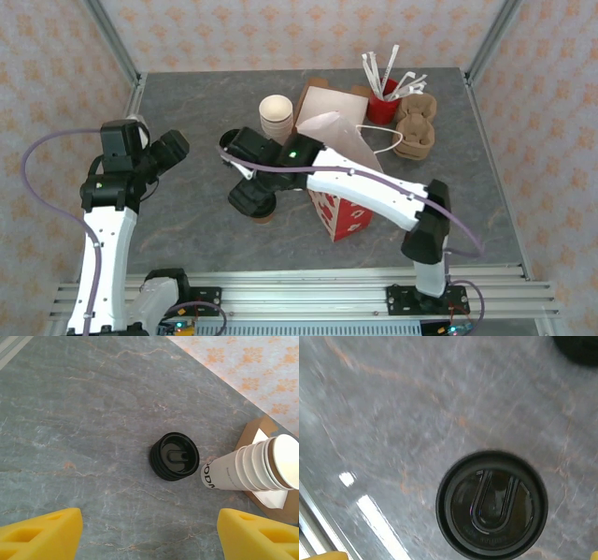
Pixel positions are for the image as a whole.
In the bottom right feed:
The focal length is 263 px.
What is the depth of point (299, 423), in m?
0.308
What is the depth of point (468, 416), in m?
0.304
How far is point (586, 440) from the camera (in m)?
0.300
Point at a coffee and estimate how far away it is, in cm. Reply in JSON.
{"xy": [491, 505], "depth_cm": 19.6}
